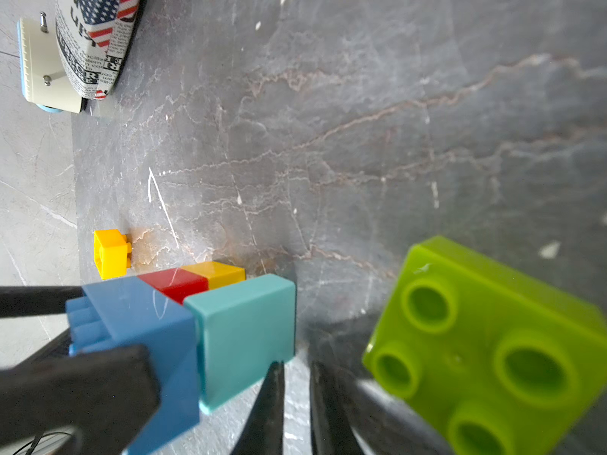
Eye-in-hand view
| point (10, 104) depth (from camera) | 395 millimeters |
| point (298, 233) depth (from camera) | 98 millimeters |
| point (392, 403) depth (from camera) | 79 millimeters |
